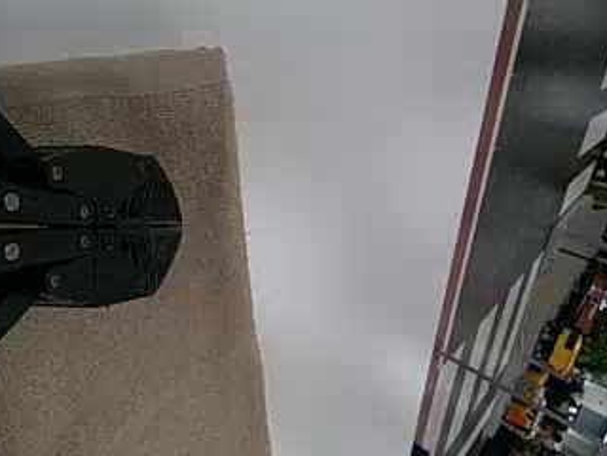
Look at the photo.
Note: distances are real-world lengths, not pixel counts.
### Please estimate how far the point at (456, 116) lies from the point at (490, 135). No need to be exact.
about 2.7 metres

### depth of the point at (486, 363)
No need to be exact.
about 5.3 metres

### Between the point at (490, 135) and the point at (456, 116), which is further from where the shot was taken?
the point at (490, 135)

### Which one is less deep in the scene, the point at (526, 329) or the point at (291, 183)?
the point at (291, 183)

### 2.4 metres — is the point at (450, 377) closer than that to the camera? Reply YES or NO.
NO

### I'd like the distance from the camera to the point at (441, 261). No need to be exact.
about 0.6 metres

### What distance is there between the point at (291, 183) and the point at (526, 329)? No need to be exact.
about 7.7 metres

